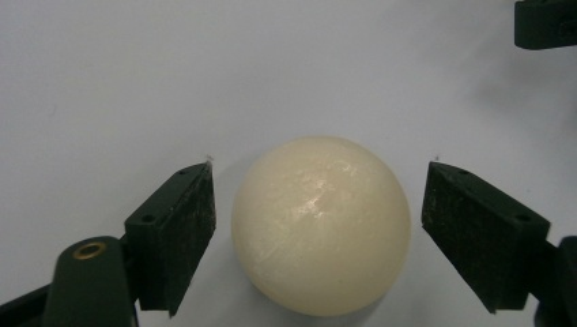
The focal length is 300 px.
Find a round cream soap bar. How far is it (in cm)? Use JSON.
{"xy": [321, 221], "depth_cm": 10.2}
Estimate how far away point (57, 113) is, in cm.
16.6
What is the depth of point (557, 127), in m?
0.163
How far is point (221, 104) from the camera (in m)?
0.169
